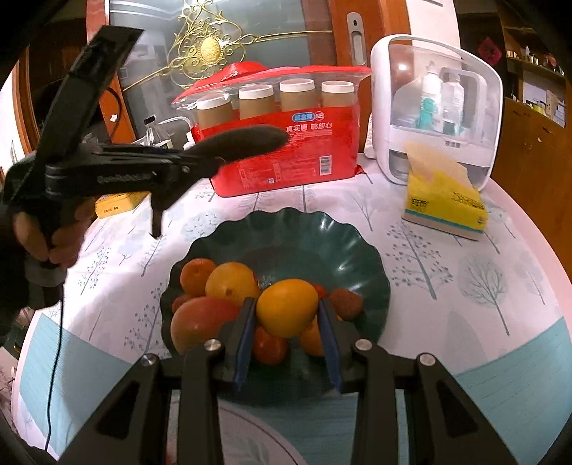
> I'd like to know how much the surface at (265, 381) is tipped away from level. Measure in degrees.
26
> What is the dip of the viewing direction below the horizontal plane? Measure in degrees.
40
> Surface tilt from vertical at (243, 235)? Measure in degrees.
65
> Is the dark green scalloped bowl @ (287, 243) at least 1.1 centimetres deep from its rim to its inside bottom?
Yes.
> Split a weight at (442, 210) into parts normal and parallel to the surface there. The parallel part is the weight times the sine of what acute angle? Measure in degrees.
85
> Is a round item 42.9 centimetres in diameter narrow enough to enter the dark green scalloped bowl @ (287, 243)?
No.
